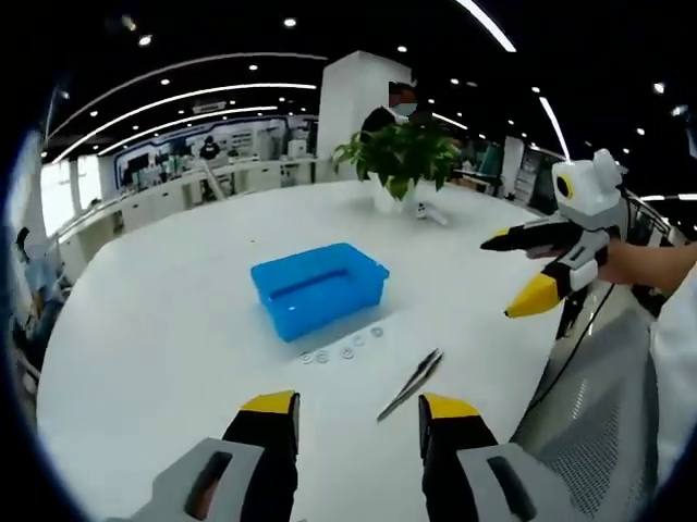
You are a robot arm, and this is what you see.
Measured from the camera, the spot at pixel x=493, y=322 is three hundred fourteen millimetres away.
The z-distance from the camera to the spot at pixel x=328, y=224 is six hundred five millimetres.
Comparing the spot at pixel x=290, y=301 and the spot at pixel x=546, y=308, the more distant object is the spot at pixel x=290, y=301.
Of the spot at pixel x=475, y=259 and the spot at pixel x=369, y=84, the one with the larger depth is the spot at pixel x=369, y=84.
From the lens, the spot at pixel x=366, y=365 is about two hundred forty-eight millimetres away.
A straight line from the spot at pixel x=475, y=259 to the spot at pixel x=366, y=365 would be three hundred ninety-one millimetres long.
